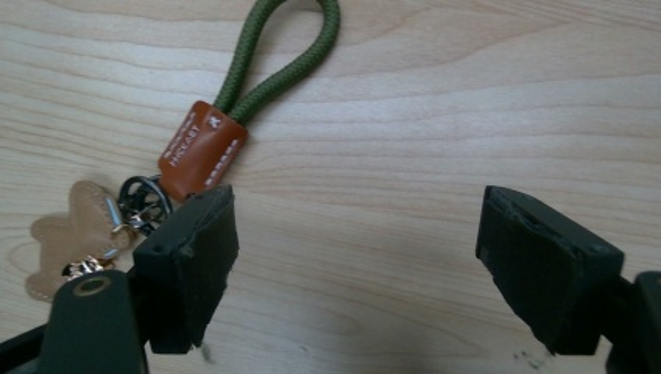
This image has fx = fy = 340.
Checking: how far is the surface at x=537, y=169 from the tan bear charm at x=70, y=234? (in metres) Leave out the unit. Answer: 0.193
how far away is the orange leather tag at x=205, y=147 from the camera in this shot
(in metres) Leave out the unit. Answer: 0.131
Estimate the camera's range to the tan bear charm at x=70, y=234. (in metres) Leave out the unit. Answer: 0.142
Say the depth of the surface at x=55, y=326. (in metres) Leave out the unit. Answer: 0.052
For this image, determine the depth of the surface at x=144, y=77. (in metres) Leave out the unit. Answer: 0.146
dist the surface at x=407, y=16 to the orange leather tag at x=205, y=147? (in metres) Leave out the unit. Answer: 0.098
